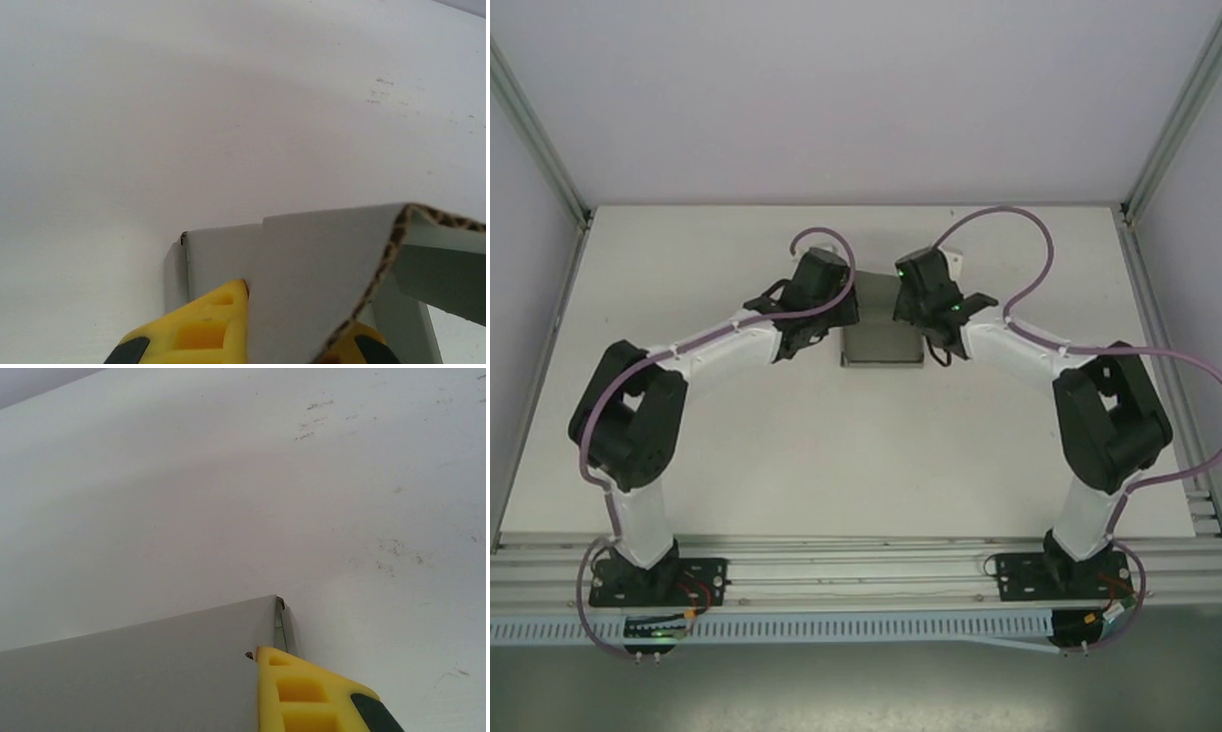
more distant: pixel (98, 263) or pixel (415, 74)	Pixel (415, 74).
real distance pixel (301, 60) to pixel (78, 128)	8 inches.
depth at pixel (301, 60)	11 inches.
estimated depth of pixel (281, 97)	10 inches.
